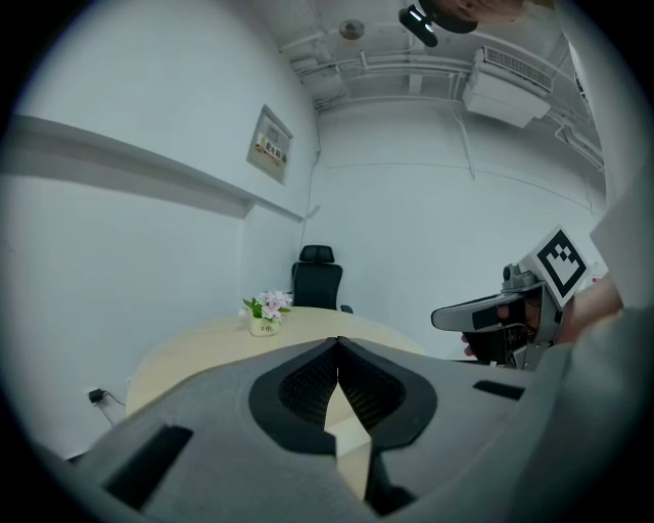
What's farther from the viewpoint: the spot at pixel (402, 163) or the spot at pixel (464, 251)? Answer in a sentence.
Looking at the spot at pixel (402, 163) and the spot at pixel (464, 251), the one further back is the spot at pixel (402, 163).
Is the spot at pixel (456, 347) set back farther from the camera than the spot at pixel (221, 303)?
yes
Quick one: depth of the spot at pixel (266, 174)? Answer in a sentence.
The camera sees the spot at pixel (266, 174) at a depth of 40.8 inches.
